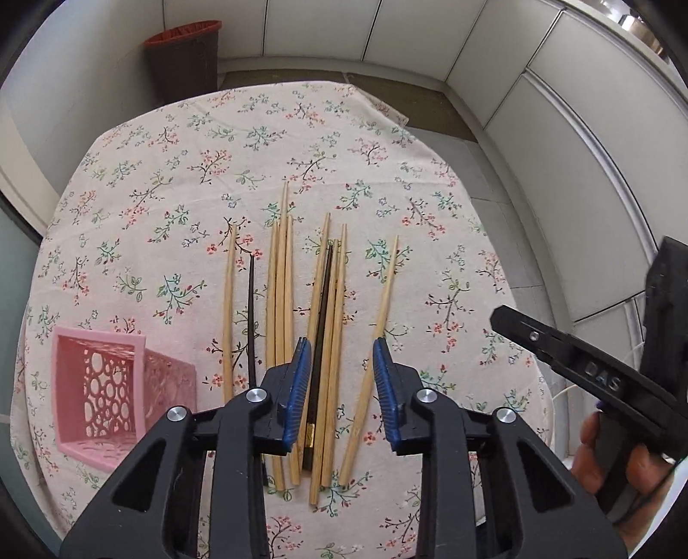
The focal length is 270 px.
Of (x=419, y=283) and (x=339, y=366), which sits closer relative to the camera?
(x=339, y=366)

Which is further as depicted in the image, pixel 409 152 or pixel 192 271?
pixel 409 152

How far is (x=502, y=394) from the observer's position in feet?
0.744

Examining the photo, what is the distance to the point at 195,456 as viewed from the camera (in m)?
0.058

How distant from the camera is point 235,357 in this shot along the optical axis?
0.198 m

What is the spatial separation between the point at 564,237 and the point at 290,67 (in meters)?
1.159

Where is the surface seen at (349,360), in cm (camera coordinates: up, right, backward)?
(-6.5, 0.5, -21.5)

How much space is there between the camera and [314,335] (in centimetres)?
21.5

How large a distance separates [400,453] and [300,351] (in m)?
0.058

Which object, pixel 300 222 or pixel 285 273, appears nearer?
pixel 285 273

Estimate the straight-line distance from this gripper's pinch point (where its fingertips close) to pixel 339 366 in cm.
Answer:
8.9

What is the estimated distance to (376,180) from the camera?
29.7cm

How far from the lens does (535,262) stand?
0.678 metres

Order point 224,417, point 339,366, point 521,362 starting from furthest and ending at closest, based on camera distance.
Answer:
point 521,362 > point 339,366 > point 224,417

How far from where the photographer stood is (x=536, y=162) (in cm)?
58.6

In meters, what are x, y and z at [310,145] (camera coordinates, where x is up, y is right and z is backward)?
(0.170, -0.042, -0.300)

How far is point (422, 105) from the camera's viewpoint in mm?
884

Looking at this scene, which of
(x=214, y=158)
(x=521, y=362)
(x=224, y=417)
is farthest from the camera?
(x=214, y=158)

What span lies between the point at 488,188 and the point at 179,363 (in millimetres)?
927

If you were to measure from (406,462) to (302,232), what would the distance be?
0.235 meters

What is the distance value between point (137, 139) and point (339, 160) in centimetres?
30.8

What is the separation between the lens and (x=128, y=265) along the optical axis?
0.663 ft

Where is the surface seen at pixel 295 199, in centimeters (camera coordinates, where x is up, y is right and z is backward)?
(8.6, -5.0, -26.5)

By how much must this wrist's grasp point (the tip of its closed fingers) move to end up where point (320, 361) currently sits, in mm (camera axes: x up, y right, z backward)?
(-29, -19, -76)

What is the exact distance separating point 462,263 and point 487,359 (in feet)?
0.357

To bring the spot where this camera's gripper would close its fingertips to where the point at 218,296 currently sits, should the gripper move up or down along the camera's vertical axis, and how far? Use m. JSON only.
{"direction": "up", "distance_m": 0.022}

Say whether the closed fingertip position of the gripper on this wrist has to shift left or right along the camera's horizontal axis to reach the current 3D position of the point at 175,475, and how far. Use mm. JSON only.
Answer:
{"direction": "left", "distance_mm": 41}
